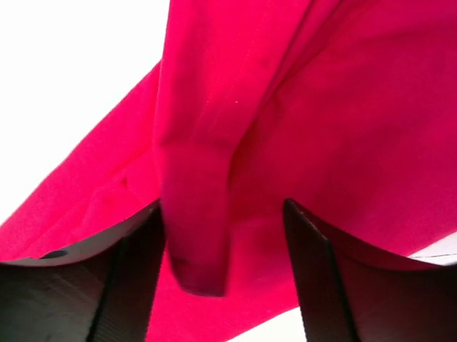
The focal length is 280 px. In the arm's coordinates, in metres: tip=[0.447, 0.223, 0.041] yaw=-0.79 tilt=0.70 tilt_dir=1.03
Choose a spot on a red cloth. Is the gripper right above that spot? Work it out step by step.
Red cloth: at (319, 102)
Going straight down, the gripper lands at: (224, 204)
Gap right in the image ≈ 0.046 m
Gap up in the image ≈ 0.054 m
Image right, in the arm's axes = (cos(yaw), sin(yaw)) = (cos(-0.79), sin(-0.79)) = (0.704, -0.710)
Image up, in the arm's axes = (-sin(yaw), cos(yaw)) = (0.710, 0.704)
Move = gap right × image right + gap up × image up = 0.046 × (0.704, -0.710) + 0.054 × (0.710, 0.704) = (0.071, 0.005) m
New position = tip + move = (0.447, 0.223) + (0.071, 0.005) = (0.518, 0.228) m
Length of the move = √(0.071² + 0.005²) = 0.071 m
Lined up (within 0.02 m)? 0.071 ≥ 0.02, so no
